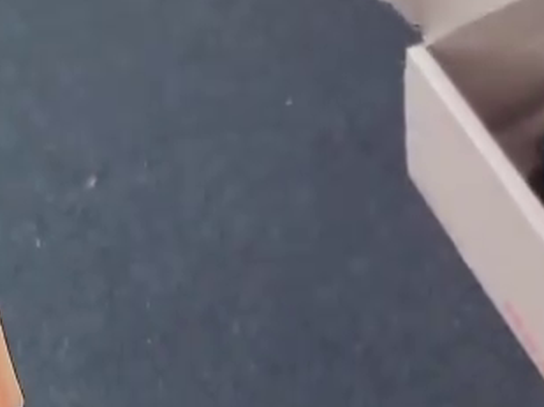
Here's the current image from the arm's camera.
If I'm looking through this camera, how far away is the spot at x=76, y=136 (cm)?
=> 43.2
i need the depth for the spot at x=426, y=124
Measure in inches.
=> 13.6
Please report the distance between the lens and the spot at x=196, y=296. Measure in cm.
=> 39.1
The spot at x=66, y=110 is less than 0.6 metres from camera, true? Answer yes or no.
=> yes
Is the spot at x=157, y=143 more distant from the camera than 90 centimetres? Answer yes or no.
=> no
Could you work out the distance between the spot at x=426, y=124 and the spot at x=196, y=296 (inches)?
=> 4.6
